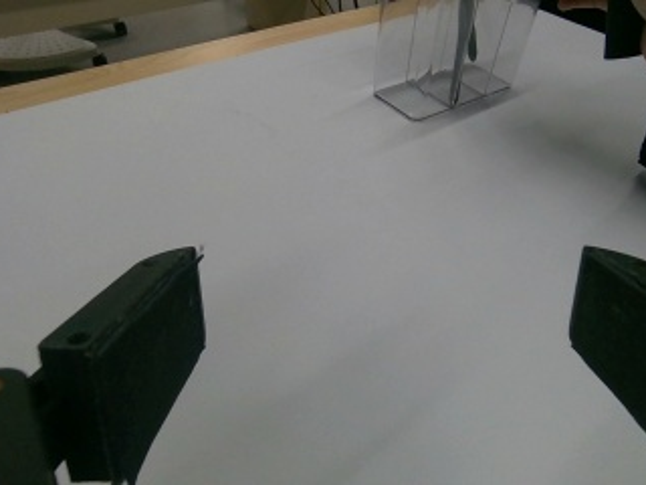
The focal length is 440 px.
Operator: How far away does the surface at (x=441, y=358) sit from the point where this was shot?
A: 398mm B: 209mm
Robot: B
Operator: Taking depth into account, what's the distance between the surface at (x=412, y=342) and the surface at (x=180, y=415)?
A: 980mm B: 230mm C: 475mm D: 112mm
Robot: D
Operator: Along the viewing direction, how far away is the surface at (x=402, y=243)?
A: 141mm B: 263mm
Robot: B
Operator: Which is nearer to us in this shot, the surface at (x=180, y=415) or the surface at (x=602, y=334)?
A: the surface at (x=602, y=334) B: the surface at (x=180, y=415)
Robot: A
